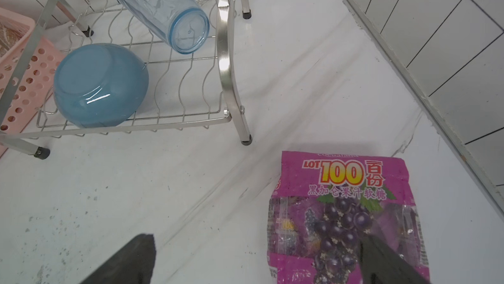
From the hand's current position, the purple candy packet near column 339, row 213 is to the right.
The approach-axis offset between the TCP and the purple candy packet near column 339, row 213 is 0.084 metres.
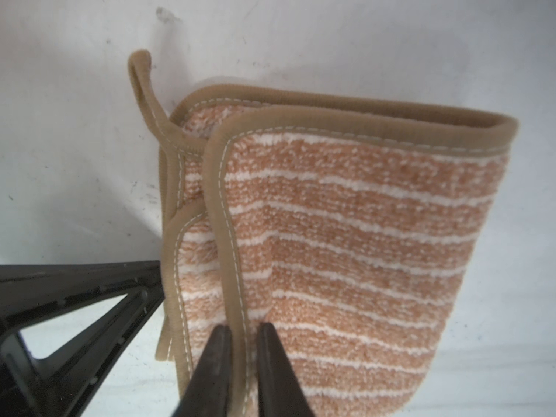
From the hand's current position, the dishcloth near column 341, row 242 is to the right.
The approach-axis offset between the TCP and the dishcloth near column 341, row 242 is 0.013 metres.
